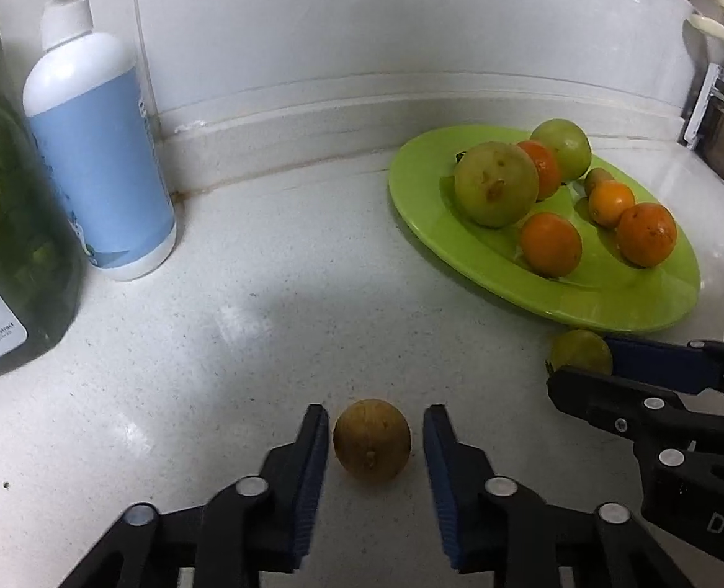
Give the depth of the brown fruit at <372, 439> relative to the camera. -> It's 110 mm away.
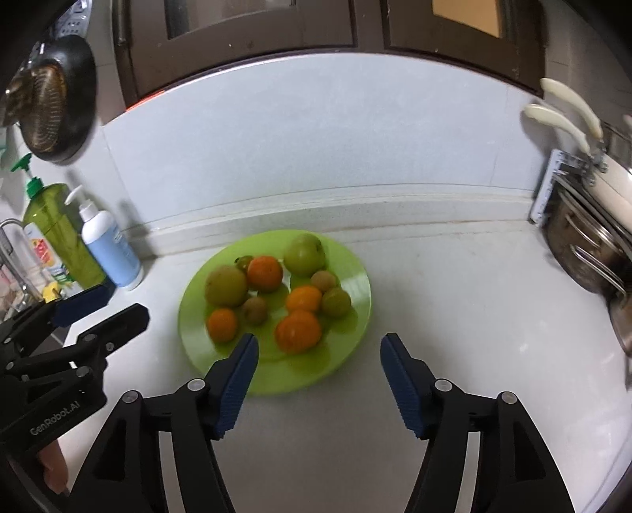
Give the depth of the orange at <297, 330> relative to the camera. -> It's 201 mm away.
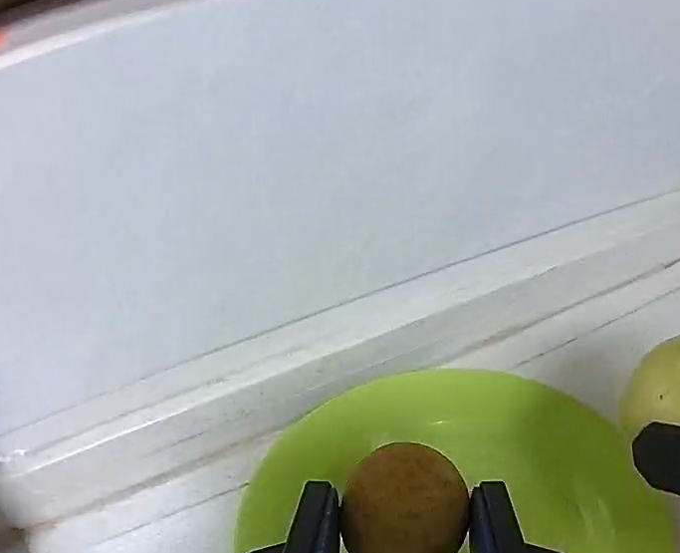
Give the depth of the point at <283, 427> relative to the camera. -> It's 368 mm away.
